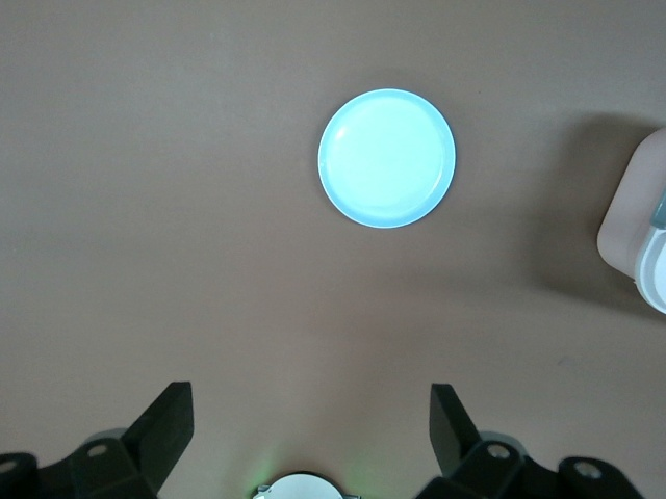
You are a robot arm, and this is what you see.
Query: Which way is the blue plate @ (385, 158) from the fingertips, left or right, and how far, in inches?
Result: Maybe 3.1 in to the right.
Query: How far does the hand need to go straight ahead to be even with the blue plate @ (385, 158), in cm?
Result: About 41.2 cm, forward only.
